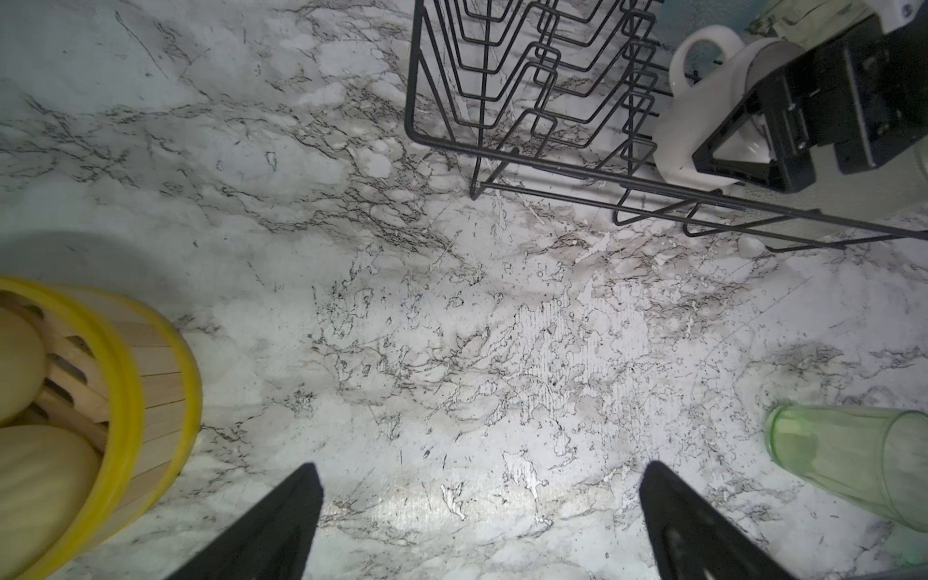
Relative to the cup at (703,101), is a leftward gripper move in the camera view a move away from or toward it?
away from

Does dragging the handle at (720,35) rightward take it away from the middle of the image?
yes

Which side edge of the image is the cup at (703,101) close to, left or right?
right

